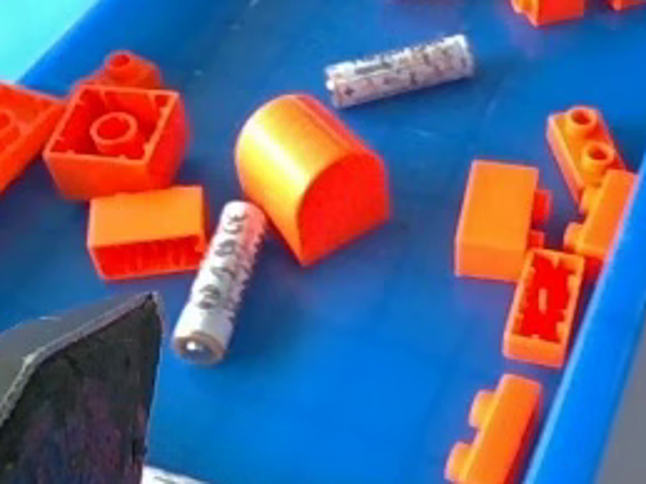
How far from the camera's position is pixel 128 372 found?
0.310 ft

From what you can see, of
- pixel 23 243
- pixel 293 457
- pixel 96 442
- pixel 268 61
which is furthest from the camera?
pixel 268 61

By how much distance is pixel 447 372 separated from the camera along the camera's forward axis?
9.50 inches

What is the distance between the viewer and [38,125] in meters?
0.298

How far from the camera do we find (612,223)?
247 millimetres

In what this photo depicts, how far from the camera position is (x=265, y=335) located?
0.256m

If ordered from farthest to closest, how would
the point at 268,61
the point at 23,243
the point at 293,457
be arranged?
1. the point at 268,61
2. the point at 23,243
3. the point at 293,457

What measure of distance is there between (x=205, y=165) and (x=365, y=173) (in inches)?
2.38

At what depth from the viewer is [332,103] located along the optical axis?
0.310 metres

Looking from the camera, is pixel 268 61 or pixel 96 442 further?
pixel 268 61

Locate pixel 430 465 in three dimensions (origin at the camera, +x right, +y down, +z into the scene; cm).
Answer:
(2.5, 5.2, 22.5)

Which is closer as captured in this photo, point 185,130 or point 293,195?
point 293,195

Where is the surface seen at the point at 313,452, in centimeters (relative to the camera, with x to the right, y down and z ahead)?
(-0.2, 4.9, 23.1)

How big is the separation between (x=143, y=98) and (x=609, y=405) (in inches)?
6.64

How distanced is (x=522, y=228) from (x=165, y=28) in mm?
157

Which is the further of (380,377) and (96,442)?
(380,377)

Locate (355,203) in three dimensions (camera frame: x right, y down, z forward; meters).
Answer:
(0.009, -0.010, 0.264)

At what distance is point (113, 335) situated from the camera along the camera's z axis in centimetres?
9.0

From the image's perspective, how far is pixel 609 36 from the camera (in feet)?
1.036

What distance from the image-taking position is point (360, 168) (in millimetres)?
257

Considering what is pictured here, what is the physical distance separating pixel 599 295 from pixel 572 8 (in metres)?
0.160

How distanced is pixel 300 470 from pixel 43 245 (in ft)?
0.341

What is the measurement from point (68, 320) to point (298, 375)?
16.1 cm
